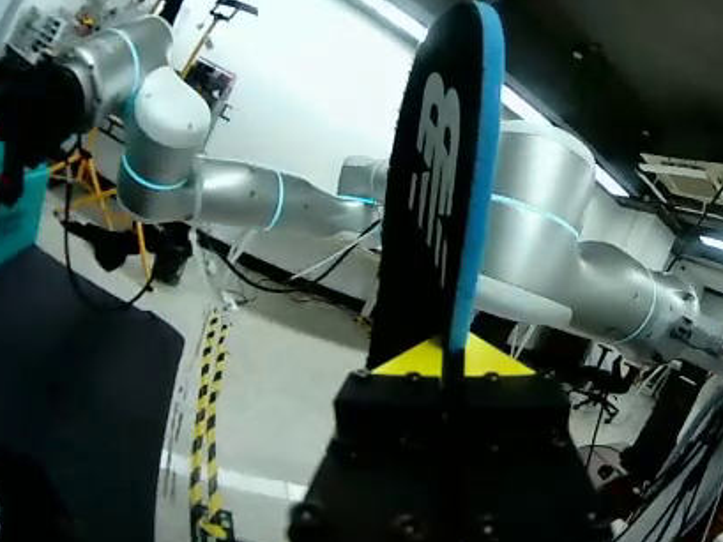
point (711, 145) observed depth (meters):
2.14
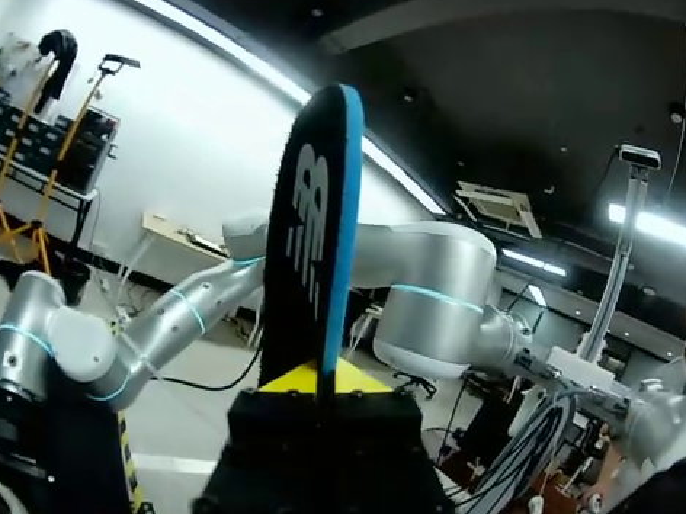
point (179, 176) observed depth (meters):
2.56
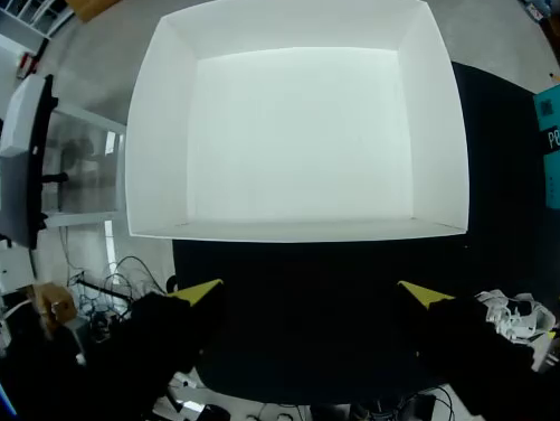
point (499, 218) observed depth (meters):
0.30
